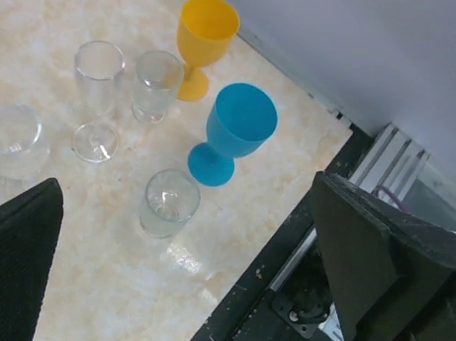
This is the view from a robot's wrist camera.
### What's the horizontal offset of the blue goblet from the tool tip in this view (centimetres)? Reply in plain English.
The left/right displacement of the blue goblet relative to the tool tip is 6.6 centimetres right.

